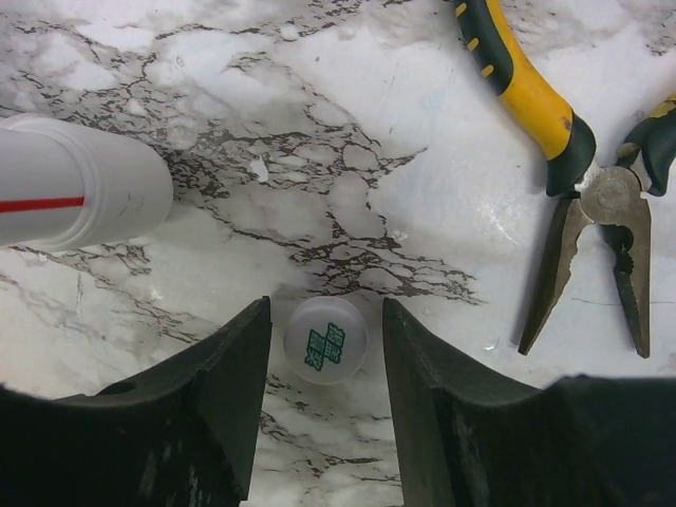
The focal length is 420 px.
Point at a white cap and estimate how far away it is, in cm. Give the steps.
Pixel: (327, 332)
Edges: (326, 297), (326, 383)
Size in pixels = 383 - 297 = 86 px
Actual size ~ 3.0 cm
Distance = focal length * actual size / size in pixels = 420 * 3.0 / 86 = 14.7 cm
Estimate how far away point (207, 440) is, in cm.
8.1
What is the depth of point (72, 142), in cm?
9.7
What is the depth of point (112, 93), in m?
0.147
